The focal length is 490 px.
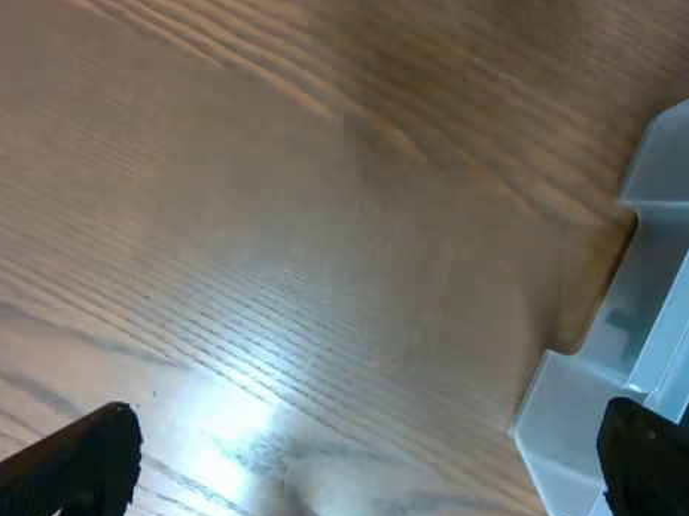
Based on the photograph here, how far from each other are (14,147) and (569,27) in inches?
13.82

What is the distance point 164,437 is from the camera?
314 millimetres

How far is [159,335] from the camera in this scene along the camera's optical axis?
30.9 centimetres

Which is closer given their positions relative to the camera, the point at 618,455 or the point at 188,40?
the point at 618,455

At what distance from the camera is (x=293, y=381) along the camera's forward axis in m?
0.311

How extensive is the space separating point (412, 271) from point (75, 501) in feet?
0.794

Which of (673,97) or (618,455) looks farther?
(673,97)

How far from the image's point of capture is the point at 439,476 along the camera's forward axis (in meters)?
0.316

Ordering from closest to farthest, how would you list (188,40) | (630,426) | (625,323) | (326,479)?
1. (630,426)
2. (625,323)
3. (188,40)
4. (326,479)

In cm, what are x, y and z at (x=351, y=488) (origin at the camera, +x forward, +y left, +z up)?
(31.7, -0.5, -15.1)

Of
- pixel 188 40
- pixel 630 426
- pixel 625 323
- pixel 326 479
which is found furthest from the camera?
pixel 326 479

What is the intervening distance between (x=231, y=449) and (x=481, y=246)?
0.681 ft

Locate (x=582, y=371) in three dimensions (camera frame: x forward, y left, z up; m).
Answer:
(0.269, -0.135, -0.064)

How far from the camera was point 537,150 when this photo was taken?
0.299m

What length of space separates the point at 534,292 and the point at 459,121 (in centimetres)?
11.9

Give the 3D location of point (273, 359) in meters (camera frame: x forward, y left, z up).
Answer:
(0.310, 0.045, -0.064)

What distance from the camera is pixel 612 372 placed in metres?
0.242

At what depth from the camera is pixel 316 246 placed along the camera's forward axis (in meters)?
0.304

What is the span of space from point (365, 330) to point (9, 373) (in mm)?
228

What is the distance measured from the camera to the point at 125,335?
1.014ft

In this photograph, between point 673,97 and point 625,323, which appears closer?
point 625,323

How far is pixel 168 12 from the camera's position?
0.293 m

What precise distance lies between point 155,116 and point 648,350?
0.292 m
